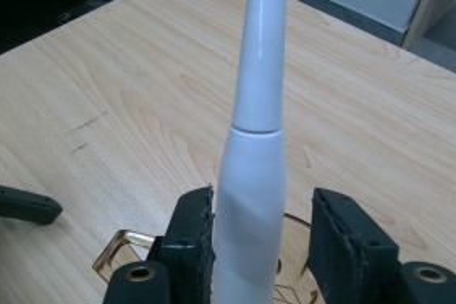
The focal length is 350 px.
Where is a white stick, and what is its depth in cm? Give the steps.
Location: (251, 193)
Opposite edges: (217, 192), (283, 195)
Apparent size = sqrt((283 - 217)^2 + (195 - 192)^2) = 66 px
Physical size ≈ 1.8 cm
Distance = focal length * physical size / apparent size = 350 * 1.8 / 66 = 9.5 cm
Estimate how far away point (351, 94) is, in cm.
31.9
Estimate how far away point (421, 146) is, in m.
0.285
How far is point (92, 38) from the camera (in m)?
0.370
